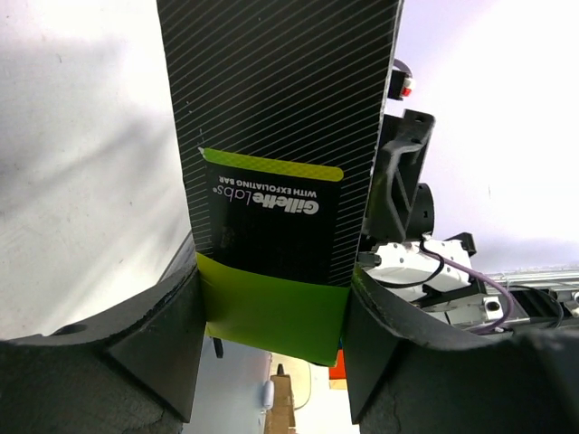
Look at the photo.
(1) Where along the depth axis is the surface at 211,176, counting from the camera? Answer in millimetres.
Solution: Depth: 111 mm.
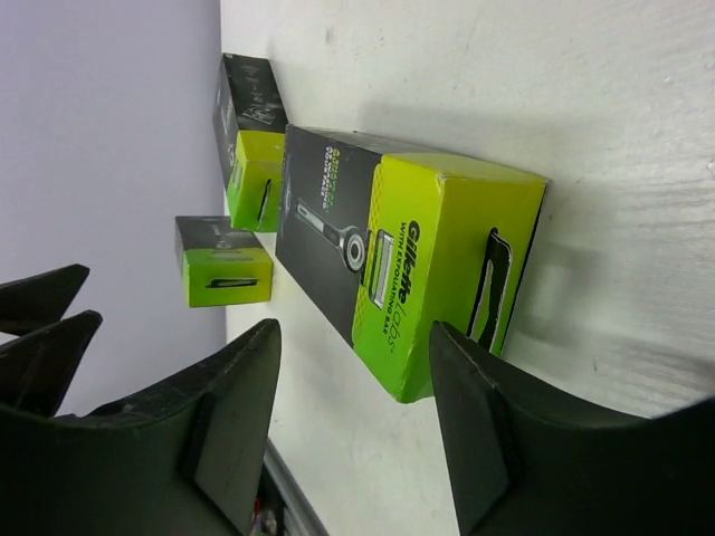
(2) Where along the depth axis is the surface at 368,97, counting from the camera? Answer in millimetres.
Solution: Depth: 308 mm.
